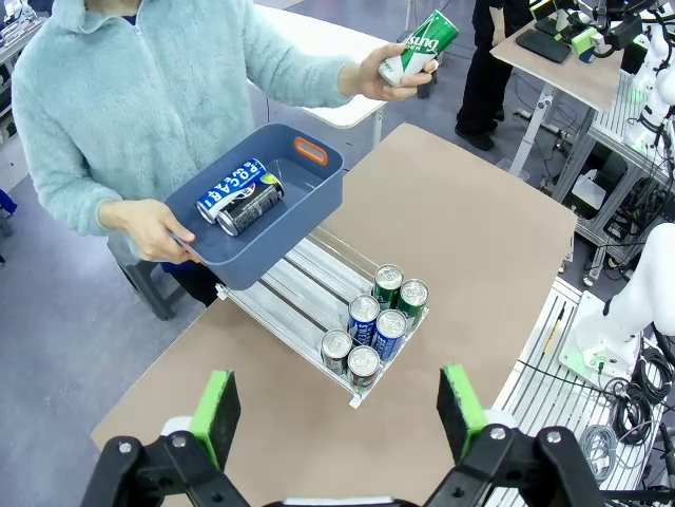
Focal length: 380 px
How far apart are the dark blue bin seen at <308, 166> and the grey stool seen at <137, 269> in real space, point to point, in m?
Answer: ~1.067 m
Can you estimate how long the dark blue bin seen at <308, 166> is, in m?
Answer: ~0.302 m
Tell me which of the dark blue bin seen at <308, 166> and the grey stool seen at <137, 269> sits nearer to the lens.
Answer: the dark blue bin
